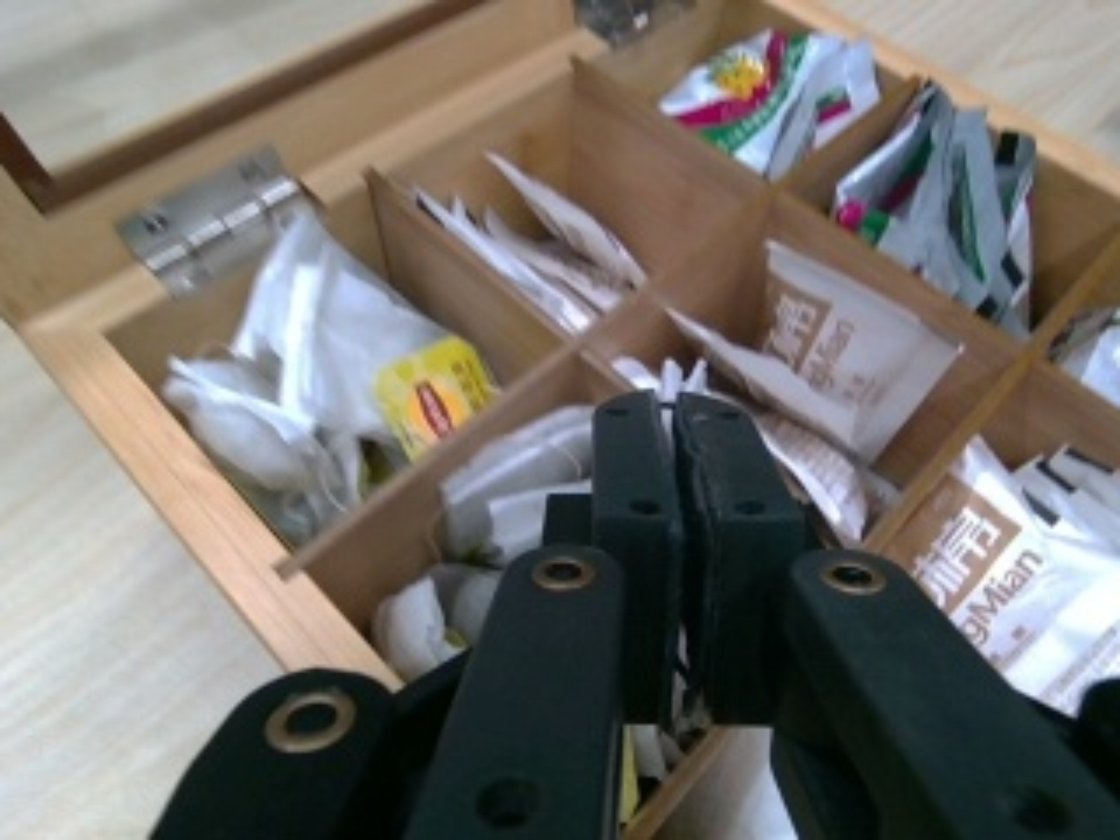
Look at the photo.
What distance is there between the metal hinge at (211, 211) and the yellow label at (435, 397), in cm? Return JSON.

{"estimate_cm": 6.7}

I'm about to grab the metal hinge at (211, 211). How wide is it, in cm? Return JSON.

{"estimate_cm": 2.0}

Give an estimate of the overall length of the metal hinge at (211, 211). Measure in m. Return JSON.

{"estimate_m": 0.039}

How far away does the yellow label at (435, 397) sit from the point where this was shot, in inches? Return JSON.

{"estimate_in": 6.5}

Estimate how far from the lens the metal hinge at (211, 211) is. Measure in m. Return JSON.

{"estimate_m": 0.170}

